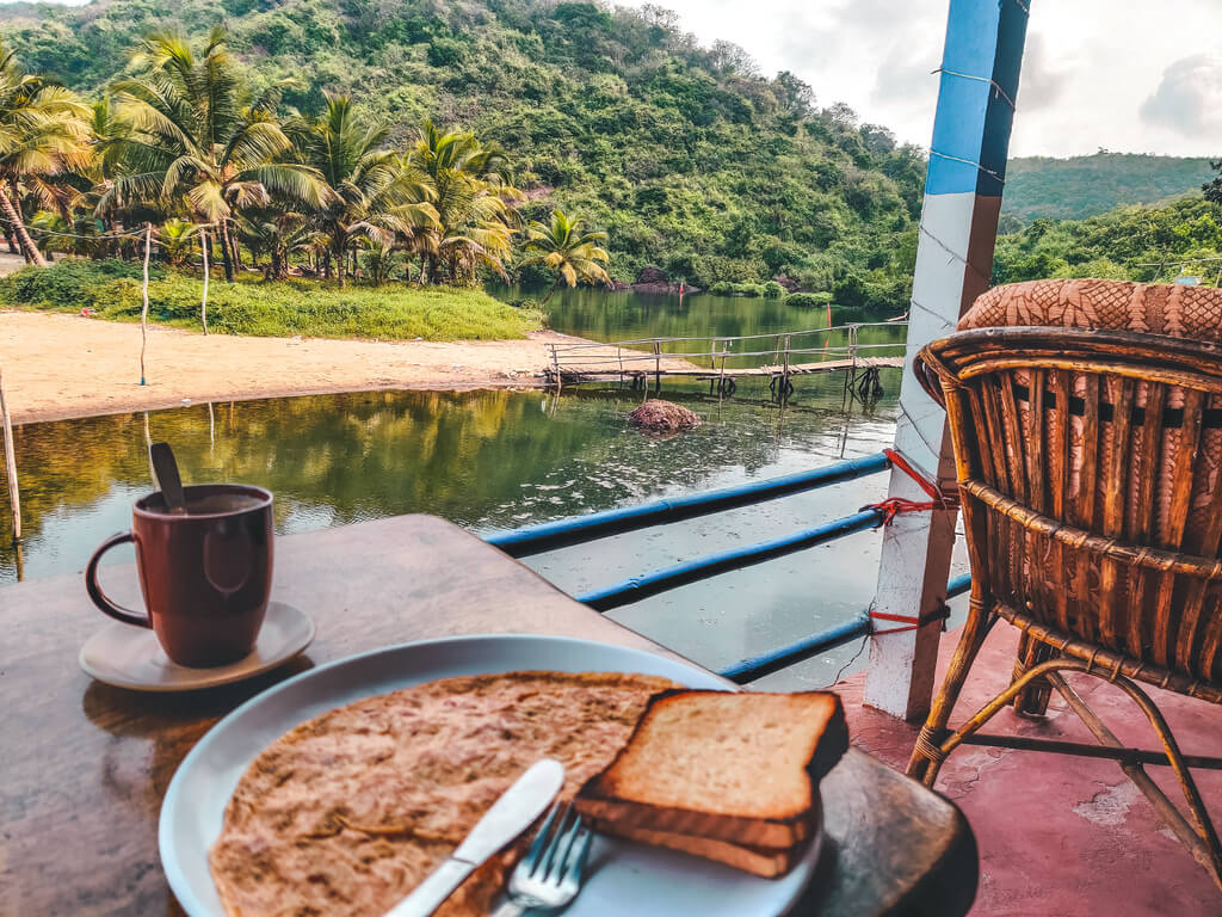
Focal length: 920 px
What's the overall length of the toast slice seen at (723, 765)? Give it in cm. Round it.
13 cm

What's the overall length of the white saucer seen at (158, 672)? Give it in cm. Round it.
14 cm

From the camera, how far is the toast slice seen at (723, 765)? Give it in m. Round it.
0.44 m

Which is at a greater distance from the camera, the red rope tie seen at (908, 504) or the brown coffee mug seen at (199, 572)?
the red rope tie

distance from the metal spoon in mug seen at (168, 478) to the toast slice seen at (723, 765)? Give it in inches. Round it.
15 in

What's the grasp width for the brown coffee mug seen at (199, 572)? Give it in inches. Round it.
4 in

